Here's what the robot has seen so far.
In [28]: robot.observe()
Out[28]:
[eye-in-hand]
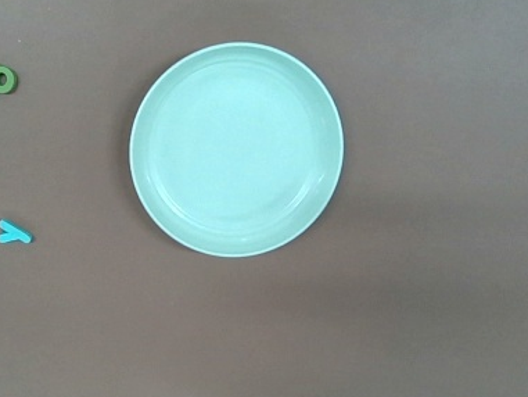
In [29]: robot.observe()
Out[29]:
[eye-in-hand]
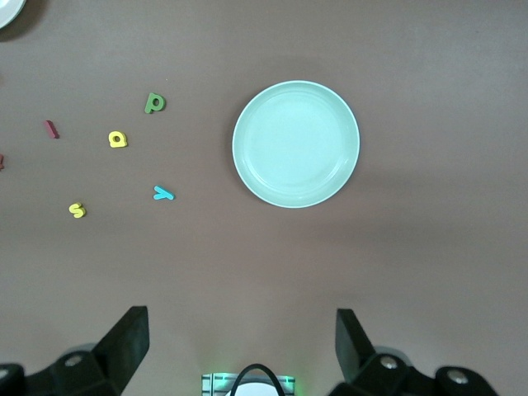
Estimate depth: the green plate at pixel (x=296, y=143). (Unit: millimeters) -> 516
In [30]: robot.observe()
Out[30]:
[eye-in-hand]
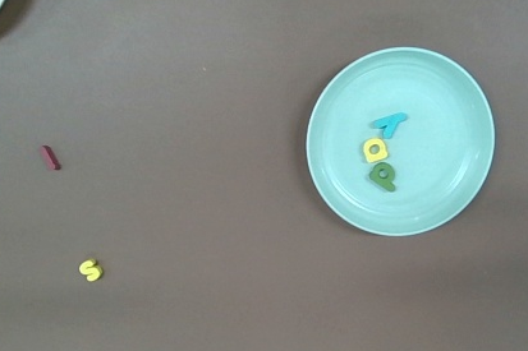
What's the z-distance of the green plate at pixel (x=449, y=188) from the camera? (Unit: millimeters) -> 549
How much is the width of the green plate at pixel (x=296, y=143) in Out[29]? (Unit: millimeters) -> 199
